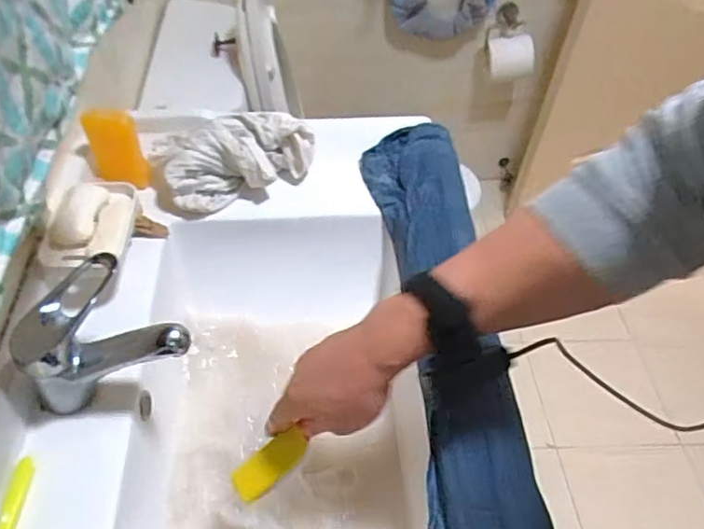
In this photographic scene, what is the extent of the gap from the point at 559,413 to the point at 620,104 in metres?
0.86

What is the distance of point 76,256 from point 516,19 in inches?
57.23

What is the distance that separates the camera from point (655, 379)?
1734mm

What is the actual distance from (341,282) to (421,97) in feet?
4.15

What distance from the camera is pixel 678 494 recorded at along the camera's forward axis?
141.0 centimetres

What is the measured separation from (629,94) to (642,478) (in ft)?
3.27

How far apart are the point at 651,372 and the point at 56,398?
168.9 centimetres

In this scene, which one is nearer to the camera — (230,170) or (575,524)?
(230,170)

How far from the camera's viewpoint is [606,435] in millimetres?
1479

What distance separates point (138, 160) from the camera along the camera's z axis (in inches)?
28.51

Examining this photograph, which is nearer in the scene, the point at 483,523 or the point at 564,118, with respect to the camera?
the point at 483,523

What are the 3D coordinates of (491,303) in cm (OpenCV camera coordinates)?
(9.9, 2.9, 42.1)

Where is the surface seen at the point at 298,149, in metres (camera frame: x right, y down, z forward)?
(-0.068, -0.144, 0.729)

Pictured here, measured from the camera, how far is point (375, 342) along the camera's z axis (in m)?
0.44

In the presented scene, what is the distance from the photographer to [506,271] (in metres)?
0.41

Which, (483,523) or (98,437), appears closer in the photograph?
(483,523)

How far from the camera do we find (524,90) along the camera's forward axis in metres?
1.77

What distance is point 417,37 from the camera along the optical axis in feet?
5.54

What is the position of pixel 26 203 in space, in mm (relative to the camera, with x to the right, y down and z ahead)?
(-161, -30, 273)

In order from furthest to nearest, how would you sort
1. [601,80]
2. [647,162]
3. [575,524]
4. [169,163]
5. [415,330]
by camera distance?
1. [601,80]
2. [575,524]
3. [169,163]
4. [415,330]
5. [647,162]

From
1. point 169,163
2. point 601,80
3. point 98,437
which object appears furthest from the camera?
point 601,80

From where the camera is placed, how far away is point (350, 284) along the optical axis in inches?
28.87

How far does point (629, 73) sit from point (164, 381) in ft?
4.85
